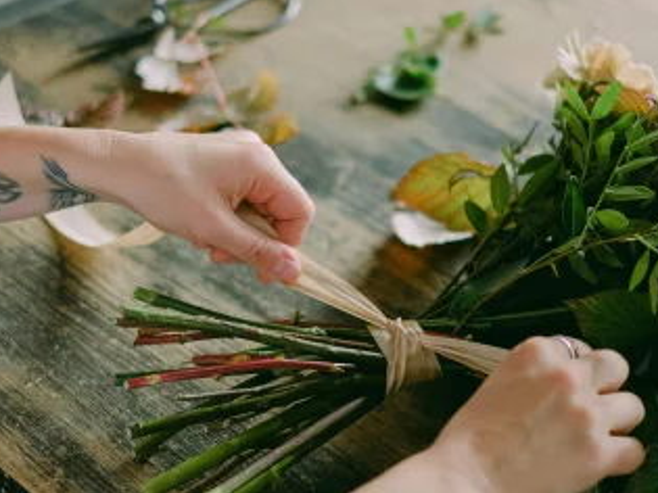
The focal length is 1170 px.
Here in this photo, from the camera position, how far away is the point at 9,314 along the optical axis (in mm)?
1026

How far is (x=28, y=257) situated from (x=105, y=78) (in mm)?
286

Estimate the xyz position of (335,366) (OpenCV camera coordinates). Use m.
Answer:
(0.01, 0.09, 0.92)

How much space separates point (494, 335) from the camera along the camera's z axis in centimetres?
93

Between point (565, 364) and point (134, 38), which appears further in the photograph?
point (134, 38)

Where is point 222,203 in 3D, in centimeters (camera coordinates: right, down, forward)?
(-8, -3, 93)

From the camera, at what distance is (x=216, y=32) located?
1.37 metres

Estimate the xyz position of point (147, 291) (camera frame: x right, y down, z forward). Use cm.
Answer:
(-15, 4, 98)

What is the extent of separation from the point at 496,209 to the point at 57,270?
1.30 ft

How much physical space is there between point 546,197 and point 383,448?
0.24 meters

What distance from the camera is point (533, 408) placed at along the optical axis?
0.75 meters

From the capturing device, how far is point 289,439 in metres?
0.89

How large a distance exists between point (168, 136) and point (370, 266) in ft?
0.81

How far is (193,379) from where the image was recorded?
0.95 meters

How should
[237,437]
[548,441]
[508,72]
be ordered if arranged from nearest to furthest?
1. [548,441]
2. [237,437]
3. [508,72]

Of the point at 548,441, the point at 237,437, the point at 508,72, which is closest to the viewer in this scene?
the point at 548,441

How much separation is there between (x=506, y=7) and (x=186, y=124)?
1.44 ft

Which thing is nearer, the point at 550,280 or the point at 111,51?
the point at 550,280

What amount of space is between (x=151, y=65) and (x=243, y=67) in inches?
4.0

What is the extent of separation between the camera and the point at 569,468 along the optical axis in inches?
29.0

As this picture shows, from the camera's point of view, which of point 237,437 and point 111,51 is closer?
point 237,437

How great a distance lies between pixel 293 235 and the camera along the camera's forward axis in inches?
38.0

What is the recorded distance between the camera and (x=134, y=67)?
1304 millimetres
